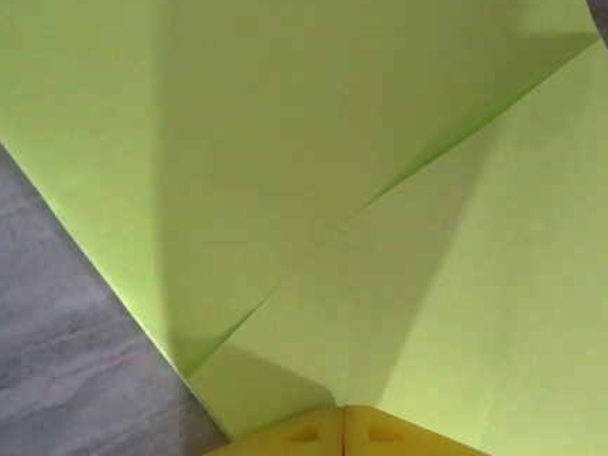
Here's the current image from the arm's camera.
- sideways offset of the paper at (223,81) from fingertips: Left 1.5 centimeters
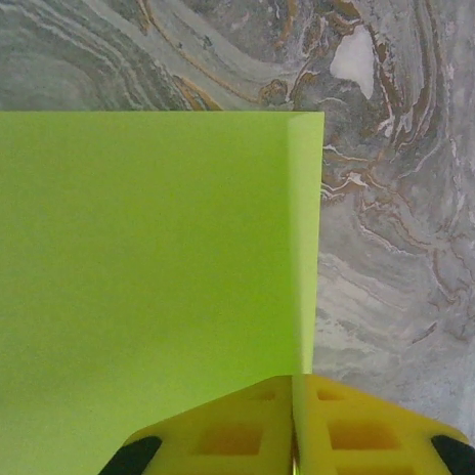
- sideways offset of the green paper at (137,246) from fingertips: Left 3.6 centimeters
